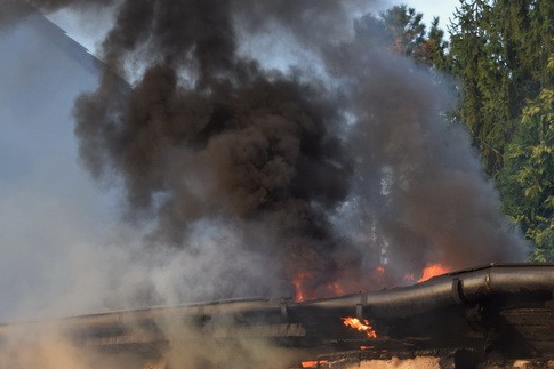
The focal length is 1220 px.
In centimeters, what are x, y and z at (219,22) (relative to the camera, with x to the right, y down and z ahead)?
(-52, -148, 1122)

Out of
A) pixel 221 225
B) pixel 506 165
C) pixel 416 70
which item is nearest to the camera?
pixel 221 225

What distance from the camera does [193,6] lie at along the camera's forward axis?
11206mm

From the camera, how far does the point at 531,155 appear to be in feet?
73.7

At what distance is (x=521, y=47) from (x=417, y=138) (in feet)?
49.2

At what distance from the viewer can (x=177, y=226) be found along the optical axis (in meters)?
10.7

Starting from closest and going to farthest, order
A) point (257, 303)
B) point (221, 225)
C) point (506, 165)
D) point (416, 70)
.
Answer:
point (257, 303) < point (221, 225) < point (416, 70) < point (506, 165)

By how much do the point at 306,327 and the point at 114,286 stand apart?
2.87 meters

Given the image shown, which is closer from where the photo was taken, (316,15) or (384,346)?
(384,346)

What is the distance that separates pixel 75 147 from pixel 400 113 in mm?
9941

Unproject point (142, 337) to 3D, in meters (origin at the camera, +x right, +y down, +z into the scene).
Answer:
(-1.00, 1.15, 9.29)

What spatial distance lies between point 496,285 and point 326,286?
10.2 ft

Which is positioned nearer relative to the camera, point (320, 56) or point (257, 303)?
point (257, 303)

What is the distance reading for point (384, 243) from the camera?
11.9m

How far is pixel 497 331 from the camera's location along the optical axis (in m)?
7.95

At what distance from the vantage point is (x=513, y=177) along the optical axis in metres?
22.6

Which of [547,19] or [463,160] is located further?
[547,19]

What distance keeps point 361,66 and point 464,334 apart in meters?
4.30

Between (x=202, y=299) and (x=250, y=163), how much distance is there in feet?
4.17

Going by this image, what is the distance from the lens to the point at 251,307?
27.6ft

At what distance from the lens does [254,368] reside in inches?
363

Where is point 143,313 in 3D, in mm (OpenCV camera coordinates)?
(-967, 937, 9006)

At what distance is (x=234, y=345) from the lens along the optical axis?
9093mm
